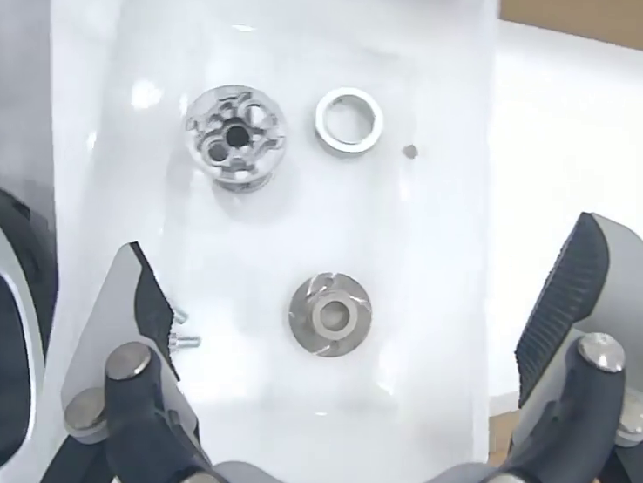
The z-distance from the camera to the flanged hub located at <332, 317> is 11 inches.
Looking through the camera, the small bolt located at <184, 341> is about 10 inches away.
Measured in 3D, the distance from the small bolt located at <184, 341> to the flanged hub located at <332, 317> is 4 inches.
The span of the flanged hub located at <332, 317> from edge to edge is 2 inches.
